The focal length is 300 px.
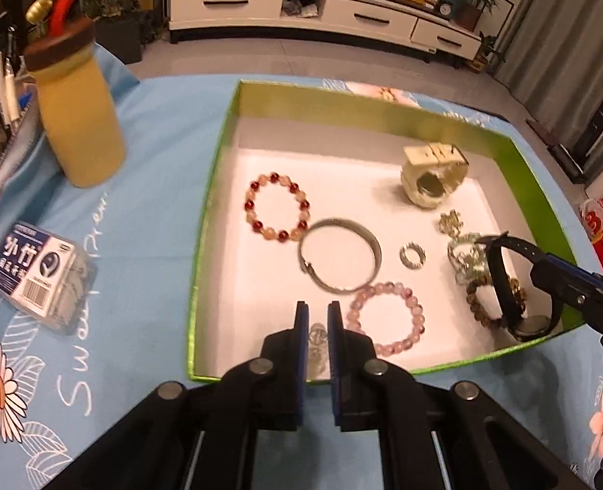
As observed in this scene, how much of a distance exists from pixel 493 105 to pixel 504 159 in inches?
73.19

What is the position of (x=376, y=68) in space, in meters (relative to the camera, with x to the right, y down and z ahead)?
(0.406, -0.979, 1.380)

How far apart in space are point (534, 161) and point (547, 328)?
1.257ft

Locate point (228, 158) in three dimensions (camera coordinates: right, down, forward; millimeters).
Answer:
(-53, -62, 199)

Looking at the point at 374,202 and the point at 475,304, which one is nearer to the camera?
the point at 475,304

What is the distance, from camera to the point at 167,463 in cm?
4.8

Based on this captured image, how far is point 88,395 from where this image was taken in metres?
0.133

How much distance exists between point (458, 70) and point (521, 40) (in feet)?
2.536

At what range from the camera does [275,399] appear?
0.238ft

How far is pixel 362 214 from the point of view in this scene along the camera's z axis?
23.7 centimetres

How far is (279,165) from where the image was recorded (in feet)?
0.820

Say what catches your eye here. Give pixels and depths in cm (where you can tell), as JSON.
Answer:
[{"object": "green-walled tray", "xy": [206, 237]}, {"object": "desk", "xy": [148, 198], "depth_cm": 21.5}, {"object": "clear plastic box", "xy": [41, 273]}]

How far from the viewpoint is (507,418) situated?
0.050 meters

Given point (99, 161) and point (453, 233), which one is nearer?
point (99, 161)

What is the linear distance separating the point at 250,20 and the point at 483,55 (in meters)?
1.890

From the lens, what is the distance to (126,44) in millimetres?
995

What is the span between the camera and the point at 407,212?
248 millimetres

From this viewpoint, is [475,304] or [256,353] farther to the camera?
[475,304]
